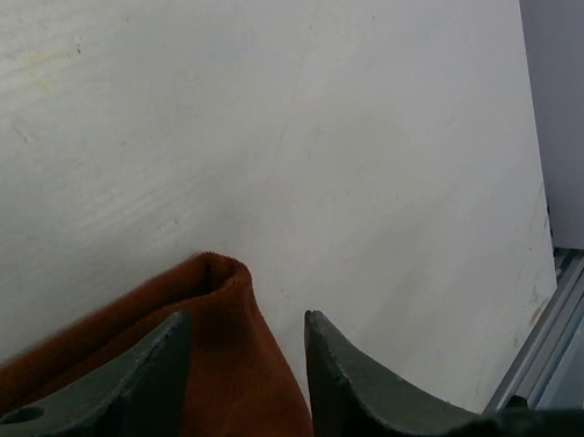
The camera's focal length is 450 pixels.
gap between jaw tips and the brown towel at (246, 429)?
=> About 0.081 metres.
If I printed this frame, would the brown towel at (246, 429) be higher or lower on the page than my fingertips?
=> Lower.
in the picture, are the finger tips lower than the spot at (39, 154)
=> Yes.
